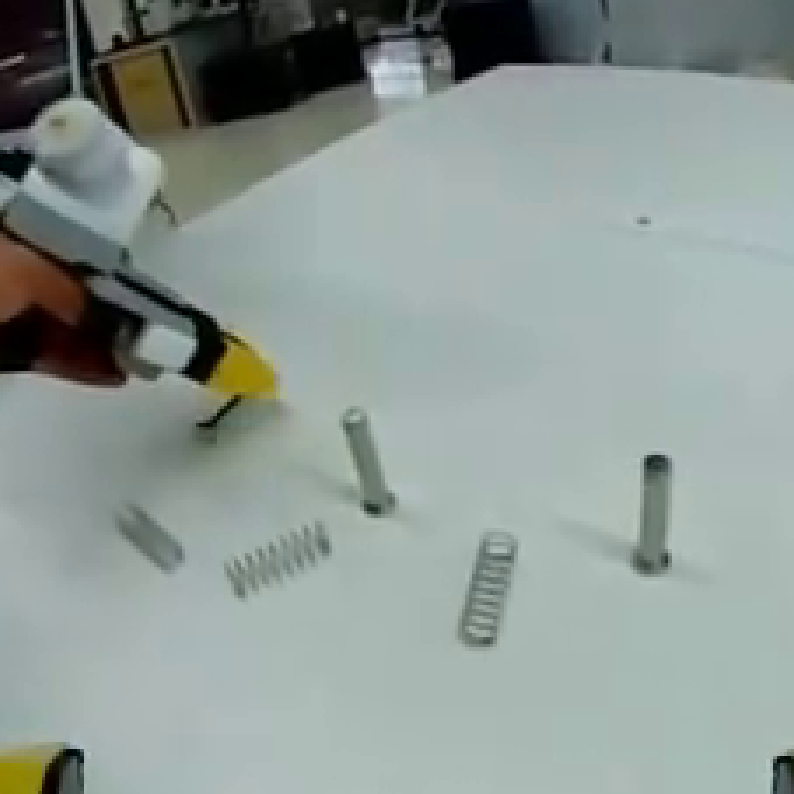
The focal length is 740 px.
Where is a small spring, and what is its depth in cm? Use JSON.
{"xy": [302, 547], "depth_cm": 35.7}
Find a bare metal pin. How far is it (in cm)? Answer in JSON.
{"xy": [379, 498], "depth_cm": 36.2}
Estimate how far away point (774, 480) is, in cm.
33.0
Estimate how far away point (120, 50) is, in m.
4.560
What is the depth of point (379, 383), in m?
0.456
